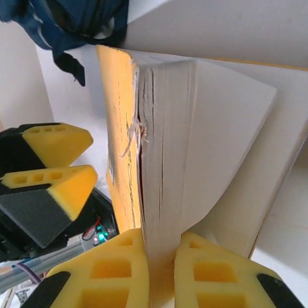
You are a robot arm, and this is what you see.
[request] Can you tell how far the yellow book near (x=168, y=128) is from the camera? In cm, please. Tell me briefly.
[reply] From the lens, the yellow book near (x=168, y=128) is about 7.0 centimeters away.
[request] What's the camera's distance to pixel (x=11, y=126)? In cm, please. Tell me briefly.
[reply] From the lens, pixel (x=11, y=126) is about 64.6 centimeters away.
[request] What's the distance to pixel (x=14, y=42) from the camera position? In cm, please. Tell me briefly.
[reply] Seen from the camera, pixel (x=14, y=42) lies at a depth of 61.4 centimeters.
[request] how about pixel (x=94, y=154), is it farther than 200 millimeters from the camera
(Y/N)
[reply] Y
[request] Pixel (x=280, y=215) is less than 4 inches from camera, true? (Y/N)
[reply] N
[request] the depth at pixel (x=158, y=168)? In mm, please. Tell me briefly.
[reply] Pixel (x=158, y=168) is at a depth of 72 millimeters.
